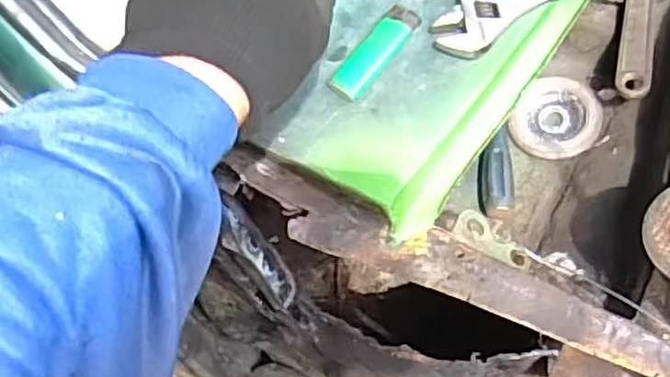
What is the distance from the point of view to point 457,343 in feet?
3.336

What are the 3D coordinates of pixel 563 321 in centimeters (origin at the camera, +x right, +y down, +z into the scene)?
(15.3, 8.8, 45.4)

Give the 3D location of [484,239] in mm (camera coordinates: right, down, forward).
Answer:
(117, 39, 543)

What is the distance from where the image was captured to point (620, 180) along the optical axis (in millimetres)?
575

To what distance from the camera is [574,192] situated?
595 millimetres

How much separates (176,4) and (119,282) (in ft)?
0.449

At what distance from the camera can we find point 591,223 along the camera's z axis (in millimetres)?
564

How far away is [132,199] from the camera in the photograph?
0.953ft

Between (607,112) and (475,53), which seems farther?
(607,112)

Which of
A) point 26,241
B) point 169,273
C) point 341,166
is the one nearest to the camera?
point 26,241

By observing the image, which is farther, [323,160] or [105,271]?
[323,160]

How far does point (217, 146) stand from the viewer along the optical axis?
33.1 cm

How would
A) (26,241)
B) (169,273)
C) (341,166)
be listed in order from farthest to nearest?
(341,166)
(169,273)
(26,241)

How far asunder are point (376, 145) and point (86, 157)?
237mm

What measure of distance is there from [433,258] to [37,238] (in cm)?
27.6

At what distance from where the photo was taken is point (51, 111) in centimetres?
28.6

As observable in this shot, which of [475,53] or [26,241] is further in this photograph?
[475,53]

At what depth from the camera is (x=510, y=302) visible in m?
0.463

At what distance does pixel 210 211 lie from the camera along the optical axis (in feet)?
1.051

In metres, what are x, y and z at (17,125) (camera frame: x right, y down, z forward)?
(-0.114, -0.022, 0.286)

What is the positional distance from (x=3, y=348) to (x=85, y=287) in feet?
0.126

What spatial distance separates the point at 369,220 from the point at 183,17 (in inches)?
8.07

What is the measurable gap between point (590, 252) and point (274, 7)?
1.092 feet
